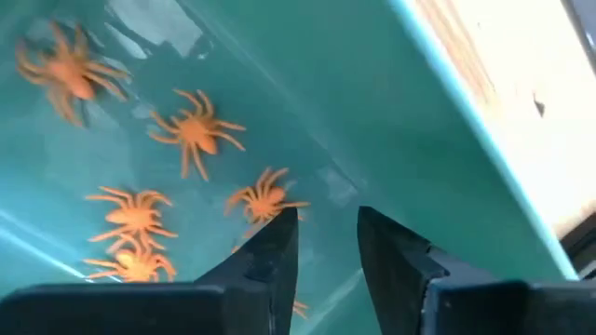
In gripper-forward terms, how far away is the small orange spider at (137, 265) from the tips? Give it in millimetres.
9 mm ahead.
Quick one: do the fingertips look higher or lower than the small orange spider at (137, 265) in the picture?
The fingertips are higher in the picture.
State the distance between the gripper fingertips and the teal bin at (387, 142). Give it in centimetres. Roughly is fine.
Looks like 3 cm.
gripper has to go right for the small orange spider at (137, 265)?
No
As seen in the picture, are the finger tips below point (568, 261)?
No.
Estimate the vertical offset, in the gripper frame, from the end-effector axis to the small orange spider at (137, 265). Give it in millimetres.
It's 28 mm down in the gripper's frame.
